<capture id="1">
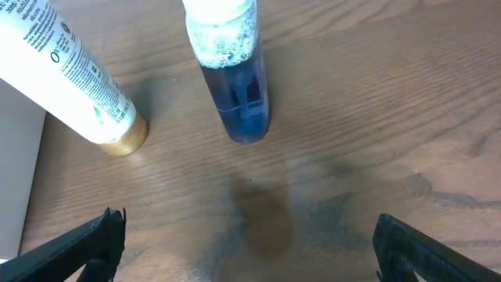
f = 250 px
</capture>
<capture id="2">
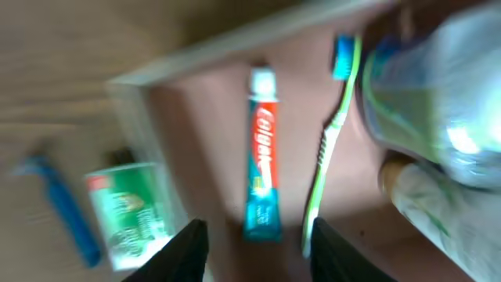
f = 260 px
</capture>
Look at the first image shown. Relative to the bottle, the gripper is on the right.
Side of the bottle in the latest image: right.
